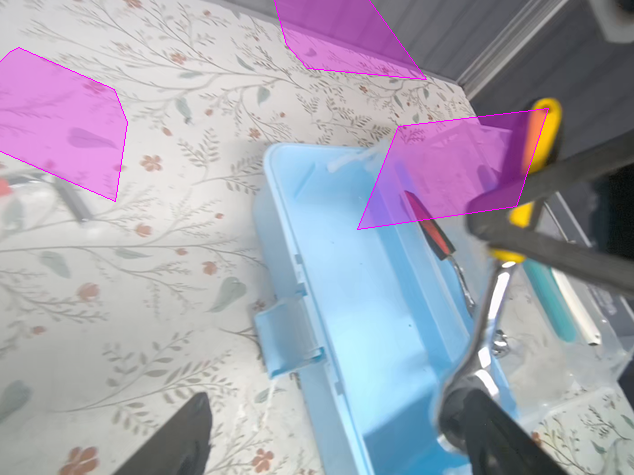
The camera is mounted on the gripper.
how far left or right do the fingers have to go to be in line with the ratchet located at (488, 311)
6.9 centimeters right
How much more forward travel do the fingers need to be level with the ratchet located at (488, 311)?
4.5 centimeters
